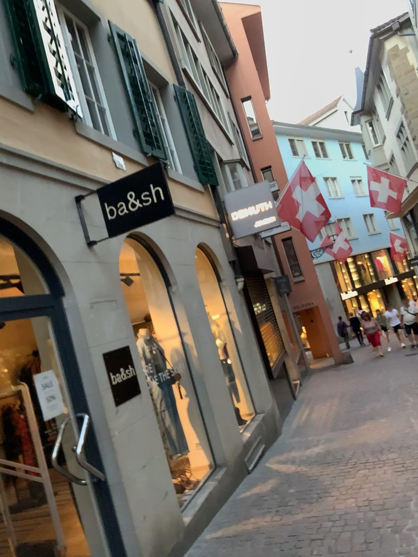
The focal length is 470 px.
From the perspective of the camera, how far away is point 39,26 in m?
3.74

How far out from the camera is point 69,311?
3.31m

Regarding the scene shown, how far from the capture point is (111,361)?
3.52 meters

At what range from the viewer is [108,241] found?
13.1 feet

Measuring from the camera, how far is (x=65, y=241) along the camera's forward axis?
11.2 ft

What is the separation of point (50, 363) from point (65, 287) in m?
0.56

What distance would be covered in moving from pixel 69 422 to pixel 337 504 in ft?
7.46

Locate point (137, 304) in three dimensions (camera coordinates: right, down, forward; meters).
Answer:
(-0.68, 0.31, 4.50)

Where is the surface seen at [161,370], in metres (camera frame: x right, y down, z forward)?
(-0.49, 1.01, 4.84)

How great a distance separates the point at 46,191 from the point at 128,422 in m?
1.81

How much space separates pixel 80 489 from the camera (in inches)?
132

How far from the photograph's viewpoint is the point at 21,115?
336 cm

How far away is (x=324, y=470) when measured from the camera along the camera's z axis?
4652mm

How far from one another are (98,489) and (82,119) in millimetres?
3106

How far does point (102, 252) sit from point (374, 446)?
11.5ft

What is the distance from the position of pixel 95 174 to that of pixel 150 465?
2.52 metres

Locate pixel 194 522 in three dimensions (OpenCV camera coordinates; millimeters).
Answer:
(-123, 2167, 4039)

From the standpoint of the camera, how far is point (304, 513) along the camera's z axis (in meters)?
3.80
